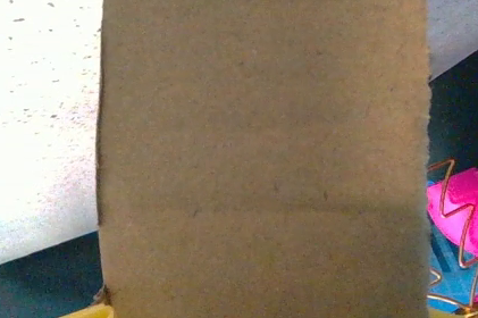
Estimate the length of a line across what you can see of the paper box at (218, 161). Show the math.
Physical size ≈ 5.0 cm
Endpoints: (98, 161), (425, 161)
Size in pixels = 425 − 98 = 327 px
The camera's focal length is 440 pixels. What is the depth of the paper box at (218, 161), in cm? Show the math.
Depth = focal length × physical size ÷ size in pixels = 440 × 5.0 ÷ 327 = 6.7 cm
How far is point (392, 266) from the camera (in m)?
0.062
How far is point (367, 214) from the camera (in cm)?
6.3
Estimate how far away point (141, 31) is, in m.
0.068
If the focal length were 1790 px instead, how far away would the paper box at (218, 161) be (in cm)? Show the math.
Depth = focal length × physical size ÷ size in pixels = 1790 × 5.0 ÷ 327 = 27.4 cm
